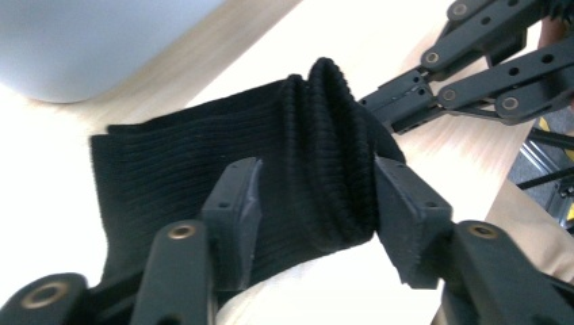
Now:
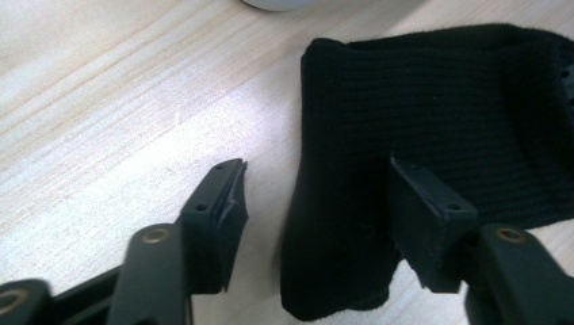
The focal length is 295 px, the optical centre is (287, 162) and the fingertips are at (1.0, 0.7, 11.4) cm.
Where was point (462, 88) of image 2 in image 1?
[252, 145]
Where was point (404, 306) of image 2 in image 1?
out of view
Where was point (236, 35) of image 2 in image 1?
[37, 129]
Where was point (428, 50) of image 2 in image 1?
[211, 119]
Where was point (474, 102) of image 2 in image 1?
[266, 154]
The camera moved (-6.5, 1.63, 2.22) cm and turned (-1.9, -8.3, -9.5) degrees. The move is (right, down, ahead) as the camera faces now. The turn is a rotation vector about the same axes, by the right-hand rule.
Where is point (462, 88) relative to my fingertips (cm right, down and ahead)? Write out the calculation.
Same point in image 1: (252, 145)
Lens distortion: small
Corrected for the turn = (252, 145) rotated by (1.9, 8.3, 9.5) degrees = (299, 133)
Disparity in x = 299 - 462 = -163 px
Pixels from centre = 299 - 287 = 12 px
Depth = (focal length * move right - pixels from centre * move ahead) / disparity = (295 * (-6.5) - 12 * 2.22) / (-163) = (-1917.5 - 26.64) / (-163) = -1944.14 / (-163) = 11.9 cm
Right of the camera = (x - centre x) * depth / focal length = (462 - 287) * 11.9 / 295 = 7.1 cm
Down from the camera = (y - centre y) * depth / focal length = (88 - 162) * 11.9 / 295 = -3.0 cm
Offset = (right, down, depth) - fingertips = (7.1, -3.0, 11.9) - (1.0, 0.7, 11.4) = (6.1, -3.7, 0.5) cm
Would closing now pinch that exact spot? no
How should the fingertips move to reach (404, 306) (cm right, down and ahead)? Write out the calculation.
Same point in image 1: out of view, so can't triangulate
Estimated depth ≈ 11.9 cm
Right of the camera = (x - centre x) * depth / focal length = (404 - 287) * 11.9 / 295 = 4.7 cm
Down from the camera = (y - centre y) * depth / focal length = (306 - 162) * 11.9 / 295 = 5.8 cm
Offset = (right, down, depth) - fingertips = (4.7, 5.8, 11.9) - (1.0, 0.7, 11.4) = (3.7, 5.1, 0.5) cm
Would closing now pinch that exact spot? no
